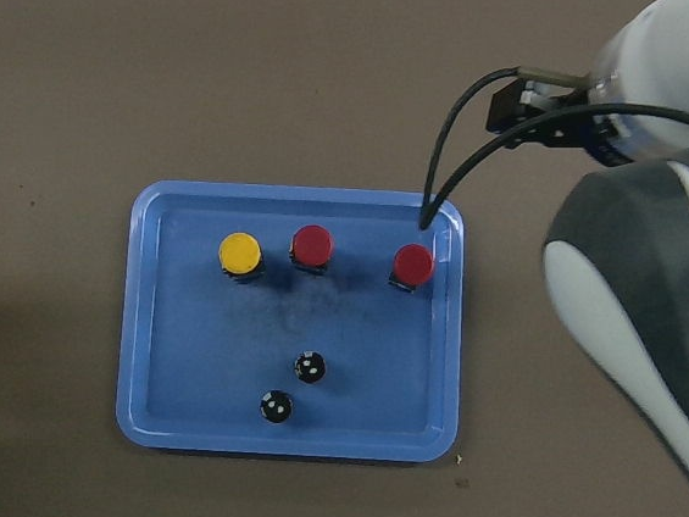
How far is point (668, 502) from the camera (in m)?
0.830
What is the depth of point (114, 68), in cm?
88.4
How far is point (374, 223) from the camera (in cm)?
85.5
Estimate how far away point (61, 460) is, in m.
0.838
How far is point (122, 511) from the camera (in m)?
0.833
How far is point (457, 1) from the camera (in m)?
0.890
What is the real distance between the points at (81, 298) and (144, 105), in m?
0.213
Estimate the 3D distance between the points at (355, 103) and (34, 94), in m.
0.338
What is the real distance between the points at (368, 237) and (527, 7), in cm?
30.1
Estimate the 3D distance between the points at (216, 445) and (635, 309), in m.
0.543
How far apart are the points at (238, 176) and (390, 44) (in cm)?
21.5
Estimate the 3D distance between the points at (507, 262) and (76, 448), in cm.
47.6
